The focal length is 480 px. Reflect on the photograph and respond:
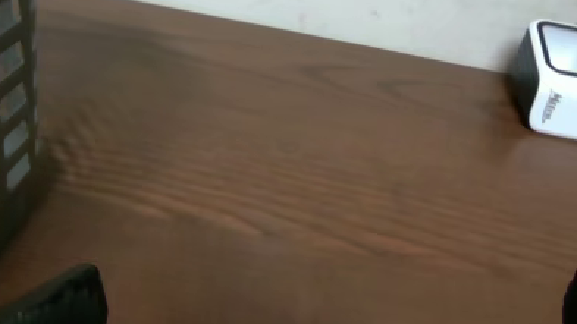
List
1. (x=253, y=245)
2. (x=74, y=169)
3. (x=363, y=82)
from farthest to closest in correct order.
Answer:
(x=363, y=82), (x=74, y=169), (x=253, y=245)

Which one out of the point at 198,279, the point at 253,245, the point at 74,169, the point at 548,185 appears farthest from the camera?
the point at 548,185

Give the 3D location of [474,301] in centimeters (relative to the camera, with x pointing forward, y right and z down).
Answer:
(30.2, 12.0, 8.9)

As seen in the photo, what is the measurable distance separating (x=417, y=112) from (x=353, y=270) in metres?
0.227

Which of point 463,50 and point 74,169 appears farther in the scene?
point 463,50

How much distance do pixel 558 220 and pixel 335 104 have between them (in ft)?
0.736

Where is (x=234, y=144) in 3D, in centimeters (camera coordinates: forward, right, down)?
(40.0, -4.4, -1.5)

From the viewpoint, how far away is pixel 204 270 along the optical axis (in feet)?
0.981

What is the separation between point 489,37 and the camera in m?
0.552

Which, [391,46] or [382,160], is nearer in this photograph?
[382,160]

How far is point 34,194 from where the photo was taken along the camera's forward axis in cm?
33.2

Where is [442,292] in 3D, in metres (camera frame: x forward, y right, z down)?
(0.304, 0.099, 0.083)

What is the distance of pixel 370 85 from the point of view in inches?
20.07

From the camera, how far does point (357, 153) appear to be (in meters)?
0.412

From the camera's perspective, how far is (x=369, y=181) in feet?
1.256

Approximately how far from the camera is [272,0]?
58.1 cm

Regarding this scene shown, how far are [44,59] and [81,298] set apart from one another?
0.434 meters

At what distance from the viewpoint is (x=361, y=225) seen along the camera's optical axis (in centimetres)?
34.3

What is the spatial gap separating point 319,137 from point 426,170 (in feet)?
0.321

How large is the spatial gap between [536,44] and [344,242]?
31.4 cm

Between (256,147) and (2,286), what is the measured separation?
194 millimetres

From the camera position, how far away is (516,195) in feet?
1.278
